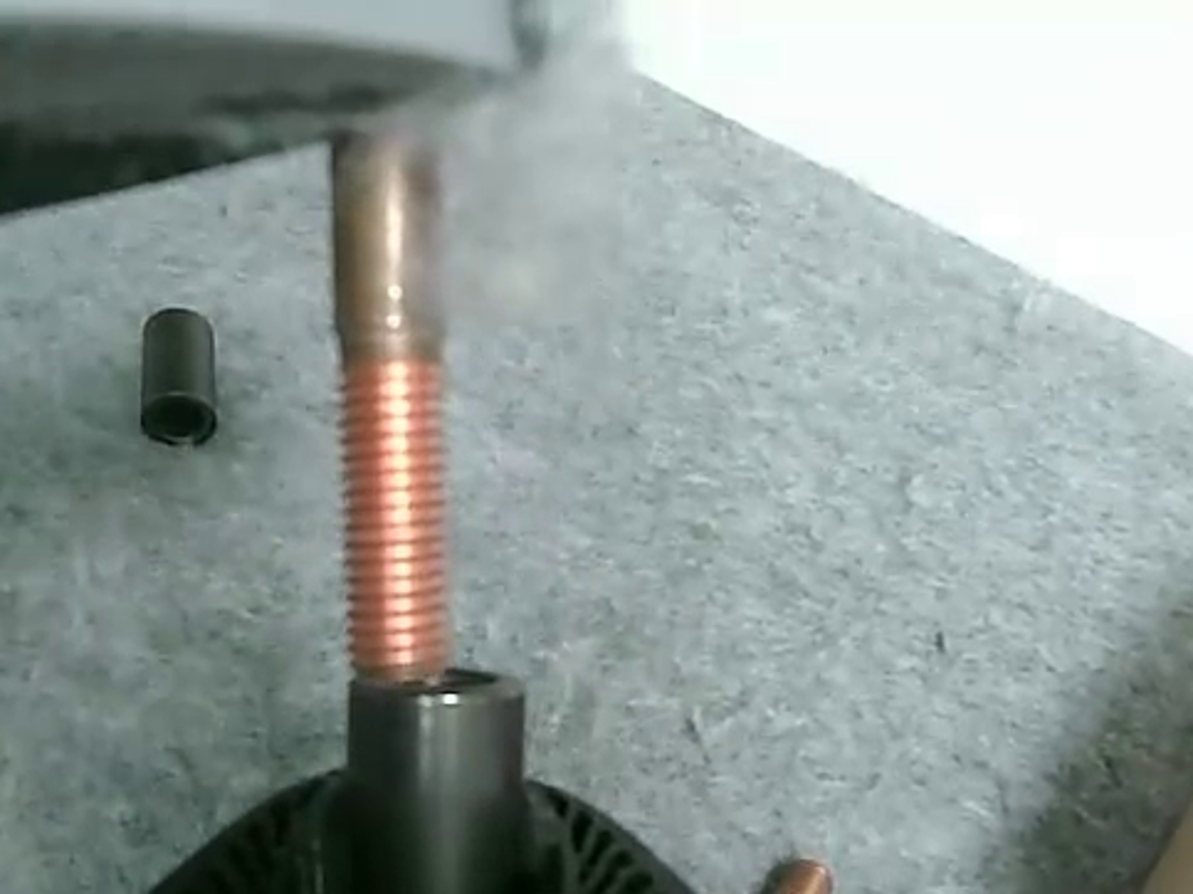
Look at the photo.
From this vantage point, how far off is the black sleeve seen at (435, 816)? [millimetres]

113

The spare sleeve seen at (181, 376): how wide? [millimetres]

17

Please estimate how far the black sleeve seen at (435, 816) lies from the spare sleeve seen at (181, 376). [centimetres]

18

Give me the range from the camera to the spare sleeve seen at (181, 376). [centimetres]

26

